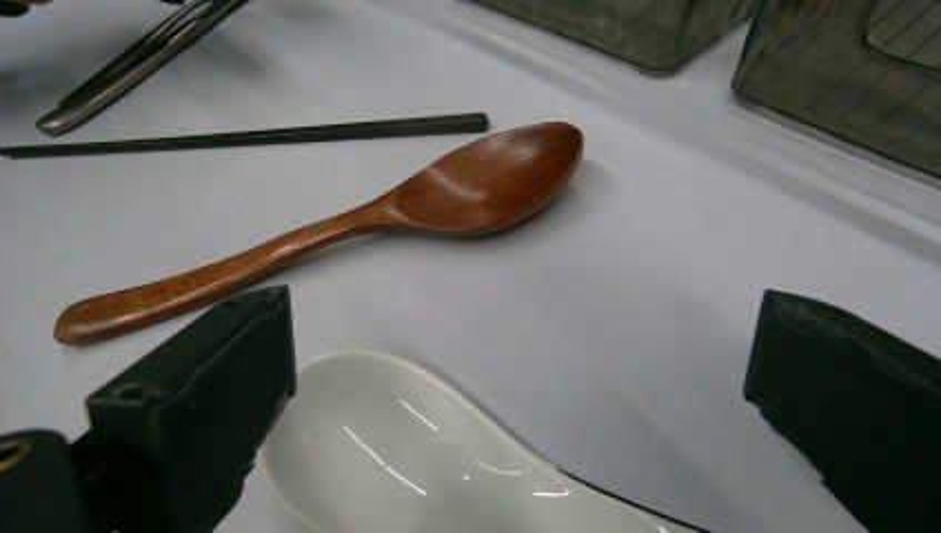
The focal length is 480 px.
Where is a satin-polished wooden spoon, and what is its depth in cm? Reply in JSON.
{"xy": [498, 178], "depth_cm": 15.9}
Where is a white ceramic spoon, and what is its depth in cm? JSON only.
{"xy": [389, 460], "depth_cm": 11.5}
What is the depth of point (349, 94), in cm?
23.1
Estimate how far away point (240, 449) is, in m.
0.064
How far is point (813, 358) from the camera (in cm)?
7.4
